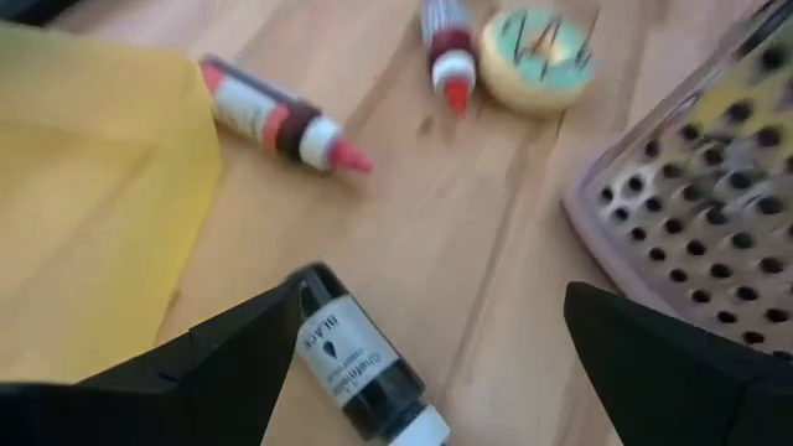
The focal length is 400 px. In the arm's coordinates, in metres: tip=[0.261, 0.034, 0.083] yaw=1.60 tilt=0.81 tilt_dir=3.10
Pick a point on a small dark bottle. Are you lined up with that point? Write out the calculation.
Small dark bottle: pixel (369, 379)
Going straight down, the gripper lands at: (406, 355)
Error right in the picture: about -0.017 m
Error up in the picture: about -0.014 m
Picture right, in the arm's axes = (cos(yaw), sin(yaw)) = (cos(1.60), sin(1.60)) = (-0.029, 1.000)
Picture up, in the arm's axes = (-sin(yaw), cos(yaw)) = (-1.000, -0.029)
Move = error right * picture right + error up * picture up = -0.017 * (-0.029, 1.000) + (-0.014) * (-1.000, -0.029) = (0.014, -0.017) m
Target = tip + move = (0.261, 0.034) + (0.014, -0.017) = (0.275, 0.017) m
Distance to move = sqrt(0.014^2 + (-0.017)^2) = 0.022 m
Lined up (within 0.02 m)? 0.022 >= 0.02, so no
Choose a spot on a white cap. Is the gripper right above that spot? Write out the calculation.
White cap: pixel (425, 425)
Going straight down, the gripper lands at: (406, 355)
Error right in the picture: about 0.006 m
Error up in the picture: about -0.031 m
Picture right, in the arm's axes = (cos(yaw), sin(yaw)) = (cos(1.60), sin(1.60)) = (-0.029, 1.000)
Picture up, in the arm's axes = (-sin(yaw), cos(yaw)) = (-1.000, -0.029)
Move = error right * picture right + error up * picture up = 0.006 * (-0.029, 1.000) + (-0.031) * (-1.000, -0.029) = (0.031, 0.007) m
Target = tip + move = (0.261, 0.034) + (0.031, 0.007) = (0.292, 0.041) m
Distance to move = sqrt(0.031^2 + 0.007^2) = 0.032 m
Lined up (within 0.02 m)? 0.032 >= 0.02, so no
